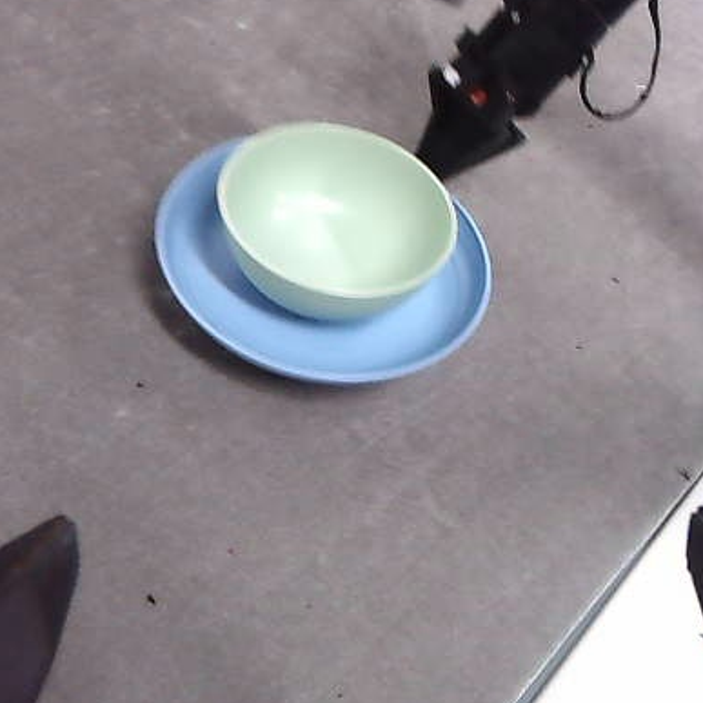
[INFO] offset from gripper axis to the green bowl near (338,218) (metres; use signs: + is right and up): [-0.032, -0.044]
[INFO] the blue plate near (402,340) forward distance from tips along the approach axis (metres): 0.367
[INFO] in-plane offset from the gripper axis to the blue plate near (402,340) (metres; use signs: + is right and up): [0.009, -0.108]
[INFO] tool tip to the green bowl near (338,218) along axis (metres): 0.424
